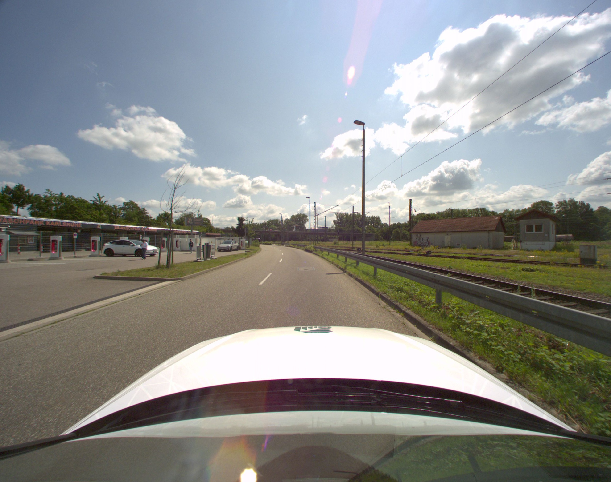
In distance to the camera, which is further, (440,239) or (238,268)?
(440,239)

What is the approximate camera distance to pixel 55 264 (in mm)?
14367

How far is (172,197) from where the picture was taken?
12300mm

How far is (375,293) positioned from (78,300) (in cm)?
822

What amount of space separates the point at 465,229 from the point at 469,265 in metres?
38.3

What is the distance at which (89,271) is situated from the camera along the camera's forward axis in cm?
1228

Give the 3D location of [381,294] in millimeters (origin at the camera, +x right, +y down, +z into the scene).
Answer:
(1860, 1399, 5912)

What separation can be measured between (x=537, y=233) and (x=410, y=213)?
2759 cm

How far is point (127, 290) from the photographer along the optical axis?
24.9ft

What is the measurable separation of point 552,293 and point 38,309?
13909 mm

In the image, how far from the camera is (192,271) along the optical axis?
11286mm

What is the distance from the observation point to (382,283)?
6.77 metres

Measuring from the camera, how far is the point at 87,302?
610cm

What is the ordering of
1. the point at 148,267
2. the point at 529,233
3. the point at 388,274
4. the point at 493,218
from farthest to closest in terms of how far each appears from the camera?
1. the point at 493,218
2. the point at 529,233
3. the point at 148,267
4. the point at 388,274

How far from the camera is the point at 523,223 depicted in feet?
115

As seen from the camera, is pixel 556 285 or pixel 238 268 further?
pixel 238 268

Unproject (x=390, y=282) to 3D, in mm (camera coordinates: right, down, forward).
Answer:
(2435, 1278, 6912)

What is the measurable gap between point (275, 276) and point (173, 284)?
3.94m

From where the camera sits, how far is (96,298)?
21.5 ft

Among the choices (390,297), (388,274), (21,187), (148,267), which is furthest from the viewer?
(21,187)

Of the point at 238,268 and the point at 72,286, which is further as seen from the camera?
the point at 238,268

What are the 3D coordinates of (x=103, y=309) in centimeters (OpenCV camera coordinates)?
(-498, 167, 550)

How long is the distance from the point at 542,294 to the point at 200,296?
1038cm
